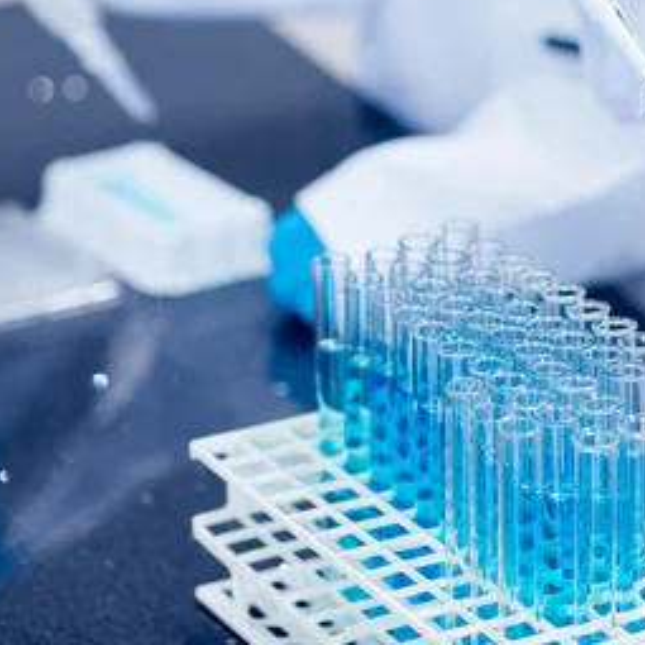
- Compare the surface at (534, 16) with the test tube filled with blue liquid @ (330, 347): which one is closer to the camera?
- The test tube filled with blue liquid @ (330, 347)
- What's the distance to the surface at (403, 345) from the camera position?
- 133 cm
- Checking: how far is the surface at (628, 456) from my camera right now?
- 125 cm
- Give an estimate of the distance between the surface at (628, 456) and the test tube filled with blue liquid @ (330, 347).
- 17 cm
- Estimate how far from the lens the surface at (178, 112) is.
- 193 cm
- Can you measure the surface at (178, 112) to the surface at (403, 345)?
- 63 cm
